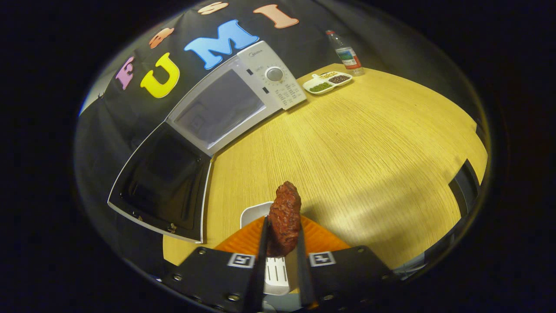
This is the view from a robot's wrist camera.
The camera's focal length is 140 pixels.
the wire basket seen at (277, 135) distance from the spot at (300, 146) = Can't see any wire basket.
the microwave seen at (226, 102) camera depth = 34.3cm.
